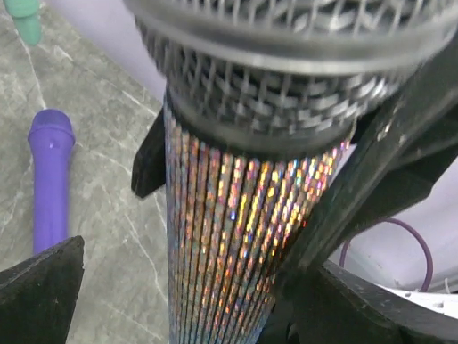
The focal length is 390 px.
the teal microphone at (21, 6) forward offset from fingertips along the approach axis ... 11.8 inches
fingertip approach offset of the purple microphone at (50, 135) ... 9.3 inches
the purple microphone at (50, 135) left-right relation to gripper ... Left
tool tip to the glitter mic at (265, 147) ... 3.1 inches
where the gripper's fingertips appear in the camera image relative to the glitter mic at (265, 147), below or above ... Below
